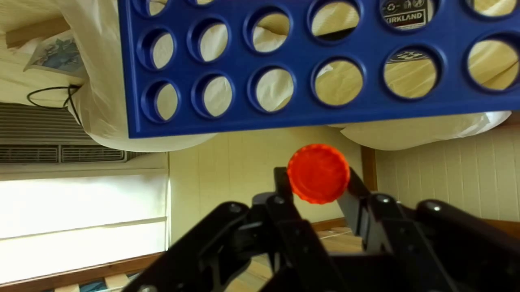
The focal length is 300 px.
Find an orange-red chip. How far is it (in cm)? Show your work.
Pixel: (318, 170)
Opposite edges: (289, 182), (348, 165)
Size in pixels = √((348 − 289)² + (182 − 165)²) = 61 px
Real size ≈ 3.1 cm
Depth = focal length × real size ÷ size in pixels = 300 × 3.1 ÷ 61 = 15.2 cm
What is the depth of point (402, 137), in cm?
145.9
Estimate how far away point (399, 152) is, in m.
1.90
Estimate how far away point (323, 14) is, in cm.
53.7
